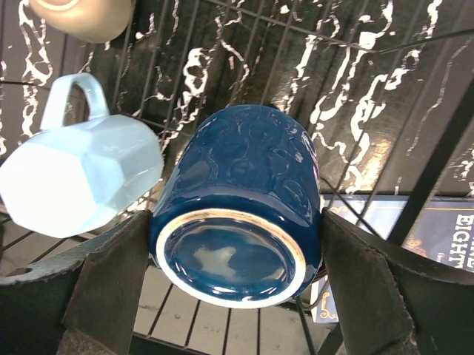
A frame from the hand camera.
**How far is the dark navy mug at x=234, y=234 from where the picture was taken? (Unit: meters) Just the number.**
0.123

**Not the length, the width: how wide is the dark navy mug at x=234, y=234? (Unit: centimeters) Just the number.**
7.5

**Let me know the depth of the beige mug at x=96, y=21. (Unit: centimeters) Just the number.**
21.2

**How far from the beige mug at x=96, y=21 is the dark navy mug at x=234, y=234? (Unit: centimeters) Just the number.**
19.6

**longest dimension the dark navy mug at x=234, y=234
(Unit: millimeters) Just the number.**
112

